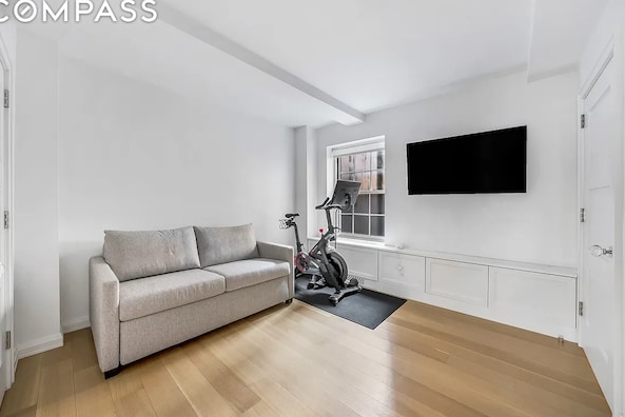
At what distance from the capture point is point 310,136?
427 centimetres

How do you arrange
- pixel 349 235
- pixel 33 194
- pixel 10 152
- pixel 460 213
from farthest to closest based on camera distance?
1. pixel 349 235
2. pixel 460 213
3. pixel 33 194
4. pixel 10 152

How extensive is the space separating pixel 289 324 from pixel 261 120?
9.38 feet

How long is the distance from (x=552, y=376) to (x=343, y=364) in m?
1.42

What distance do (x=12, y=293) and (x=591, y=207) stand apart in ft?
13.5

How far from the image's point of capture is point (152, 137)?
2.73 m

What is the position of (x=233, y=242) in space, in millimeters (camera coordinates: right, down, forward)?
(-945, 402, 3042)

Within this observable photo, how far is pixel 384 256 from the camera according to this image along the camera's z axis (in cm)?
341

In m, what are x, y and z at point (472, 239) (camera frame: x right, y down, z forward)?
(1.76, 0.34, 2.90)

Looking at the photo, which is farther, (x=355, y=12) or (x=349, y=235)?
(x=349, y=235)

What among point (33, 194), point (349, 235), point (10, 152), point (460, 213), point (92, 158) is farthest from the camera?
point (349, 235)

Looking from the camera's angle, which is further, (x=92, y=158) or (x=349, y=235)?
(x=349, y=235)

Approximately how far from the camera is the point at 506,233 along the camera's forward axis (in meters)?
2.71

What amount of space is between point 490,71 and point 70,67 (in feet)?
13.0

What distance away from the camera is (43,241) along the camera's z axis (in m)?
1.96

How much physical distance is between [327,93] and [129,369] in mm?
3201

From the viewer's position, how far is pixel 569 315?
2301 millimetres

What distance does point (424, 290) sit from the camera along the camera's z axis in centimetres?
306

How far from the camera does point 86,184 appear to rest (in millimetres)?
2333

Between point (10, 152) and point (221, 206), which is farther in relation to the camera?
point (221, 206)

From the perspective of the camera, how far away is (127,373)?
1773 millimetres

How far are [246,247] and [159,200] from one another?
1.10 metres

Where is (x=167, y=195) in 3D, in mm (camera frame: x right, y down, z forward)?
(-1651, -153, 2863)
